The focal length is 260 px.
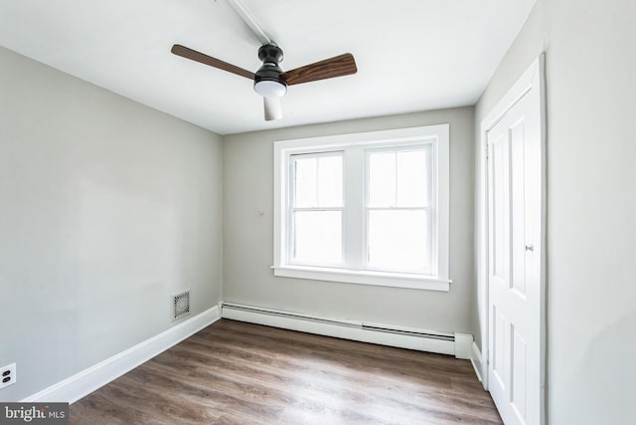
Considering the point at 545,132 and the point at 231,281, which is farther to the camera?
the point at 231,281

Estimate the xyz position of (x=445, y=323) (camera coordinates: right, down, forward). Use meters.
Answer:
(1.25, 1.09, 2.57)

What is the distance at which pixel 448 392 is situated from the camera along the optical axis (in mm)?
2014

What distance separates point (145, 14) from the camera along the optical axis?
1.37 meters

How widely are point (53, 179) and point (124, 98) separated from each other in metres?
0.92

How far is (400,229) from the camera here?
9.39ft

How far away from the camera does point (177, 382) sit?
2.12 m

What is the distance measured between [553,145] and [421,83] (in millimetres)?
1189

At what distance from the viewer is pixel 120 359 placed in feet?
7.35

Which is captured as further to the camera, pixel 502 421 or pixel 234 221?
pixel 234 221

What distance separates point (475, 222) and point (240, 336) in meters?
2.68

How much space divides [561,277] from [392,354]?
1.86 meters

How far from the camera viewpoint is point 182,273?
290cm

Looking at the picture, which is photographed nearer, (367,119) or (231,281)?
(367,119)

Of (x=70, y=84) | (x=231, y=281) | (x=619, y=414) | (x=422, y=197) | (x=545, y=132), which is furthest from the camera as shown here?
(x=231, y=281)

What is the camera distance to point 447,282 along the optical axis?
8.37 ft

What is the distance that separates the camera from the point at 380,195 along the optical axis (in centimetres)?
292

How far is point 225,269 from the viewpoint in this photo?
345 cm

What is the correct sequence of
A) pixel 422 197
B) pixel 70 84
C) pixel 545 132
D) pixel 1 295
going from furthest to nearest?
pixel 422 197, pixel 70 84, pixel 1 295, pixel 545 132

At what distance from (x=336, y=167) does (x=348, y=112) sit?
25.2 inches

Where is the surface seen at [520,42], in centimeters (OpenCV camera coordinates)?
(113, -95, 147)

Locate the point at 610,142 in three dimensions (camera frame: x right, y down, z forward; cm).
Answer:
(92, -22, 83)

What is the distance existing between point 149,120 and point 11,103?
0.95 meters
